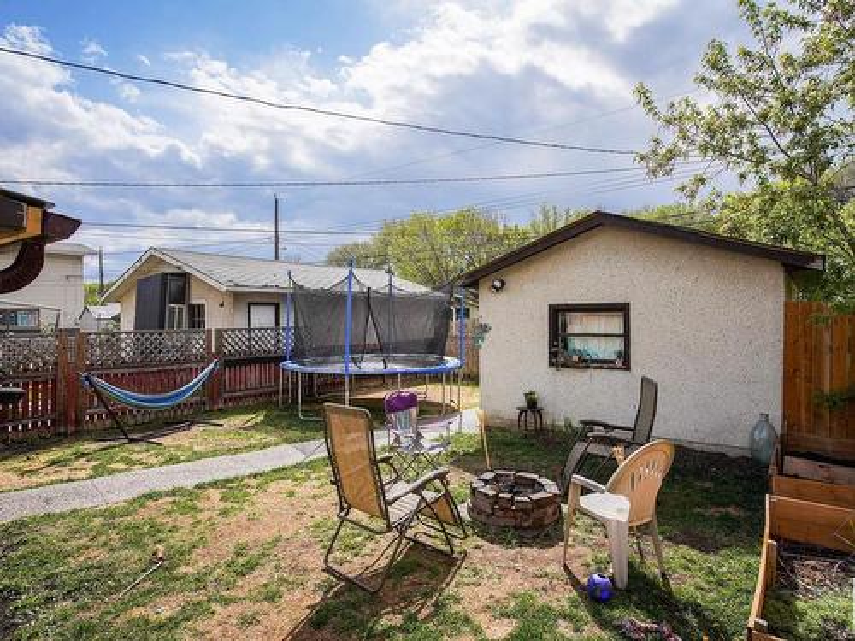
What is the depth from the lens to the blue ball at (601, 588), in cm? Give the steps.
Opposite edges: (599, 573), (599, 602)
Physical size parallel to the image plane ≈ 17.4 cm
Apparent size = 602 - 573 = 29 px
Focal length ≈ 500 px
Depth = focal length × physical size / apparent size = 500 × 17.4 / 29 = 300.0 cm
